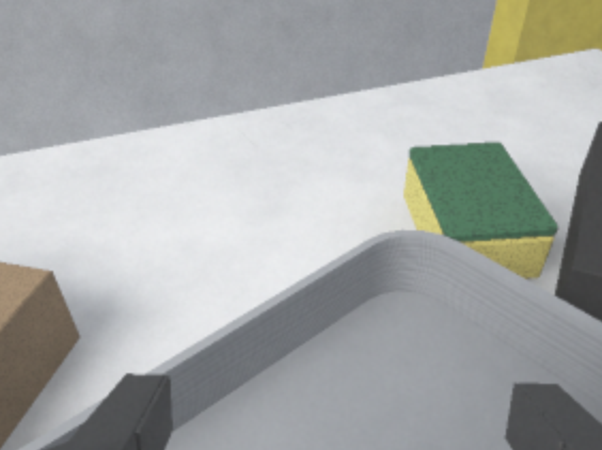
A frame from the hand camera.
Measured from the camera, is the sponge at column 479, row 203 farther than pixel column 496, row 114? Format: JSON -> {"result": false}
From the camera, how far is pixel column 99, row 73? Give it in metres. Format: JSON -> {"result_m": 0.587}
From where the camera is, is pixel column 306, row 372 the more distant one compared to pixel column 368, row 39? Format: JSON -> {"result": false}
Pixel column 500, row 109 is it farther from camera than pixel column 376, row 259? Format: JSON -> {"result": true}
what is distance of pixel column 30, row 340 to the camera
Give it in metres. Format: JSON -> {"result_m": 0.238}
